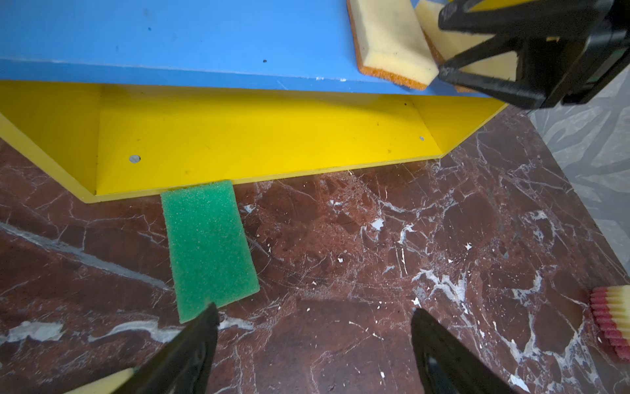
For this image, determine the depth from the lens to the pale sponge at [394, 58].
18.5 centimetres
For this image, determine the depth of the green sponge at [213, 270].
20.6 centimetres
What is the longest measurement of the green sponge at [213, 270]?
11.4 centimetres
